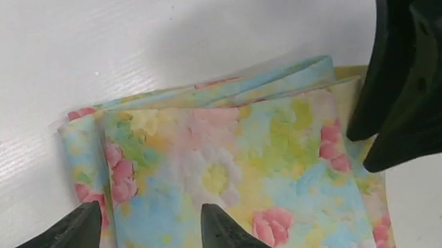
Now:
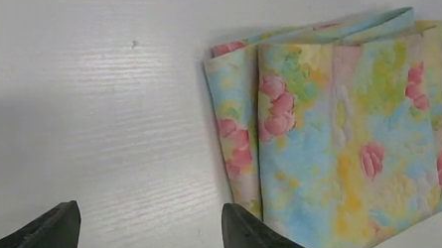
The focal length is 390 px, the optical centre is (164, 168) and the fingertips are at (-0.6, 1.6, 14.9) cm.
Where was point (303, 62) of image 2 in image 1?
[137, 128]
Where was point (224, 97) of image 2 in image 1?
[74, 163]
